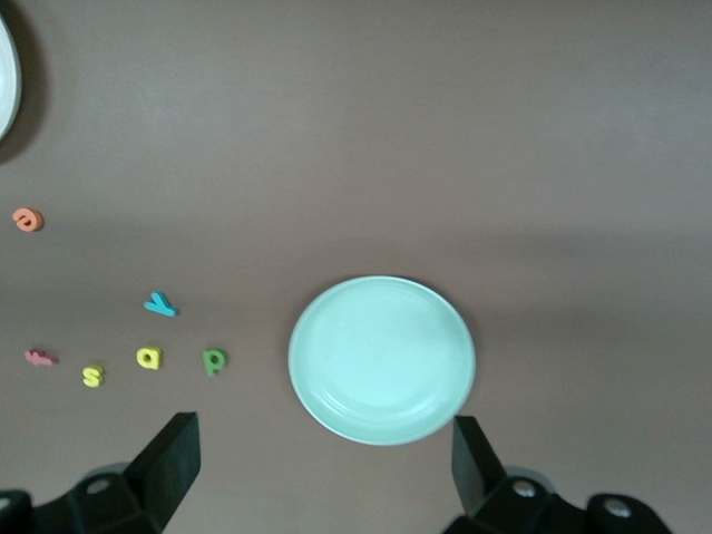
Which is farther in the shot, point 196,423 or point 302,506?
point 302,506

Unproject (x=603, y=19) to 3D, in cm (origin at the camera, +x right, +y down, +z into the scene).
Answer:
(22.8, -22.8, 39.4)

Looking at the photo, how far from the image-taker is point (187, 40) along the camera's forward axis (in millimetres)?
425

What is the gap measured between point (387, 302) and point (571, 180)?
22.4 cm

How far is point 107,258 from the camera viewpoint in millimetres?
487

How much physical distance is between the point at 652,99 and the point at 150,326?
578 millimetres

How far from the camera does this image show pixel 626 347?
1.524 ft

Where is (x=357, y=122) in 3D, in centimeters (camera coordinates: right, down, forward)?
(0.1, -14.5, 43.1)

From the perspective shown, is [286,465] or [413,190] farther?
[286,465]

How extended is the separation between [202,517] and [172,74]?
543 millimetres

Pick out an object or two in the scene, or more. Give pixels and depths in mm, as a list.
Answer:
- mint-green plate (381,358): 484 mm

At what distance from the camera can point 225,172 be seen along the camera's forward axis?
1.487 ft

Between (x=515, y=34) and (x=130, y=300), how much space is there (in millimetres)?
494

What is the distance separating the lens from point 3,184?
0.475 meters

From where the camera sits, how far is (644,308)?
0.453m

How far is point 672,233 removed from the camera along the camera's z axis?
0.433 metres

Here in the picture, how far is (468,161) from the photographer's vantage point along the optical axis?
0.432 m

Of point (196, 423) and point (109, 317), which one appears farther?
point (109, 317)
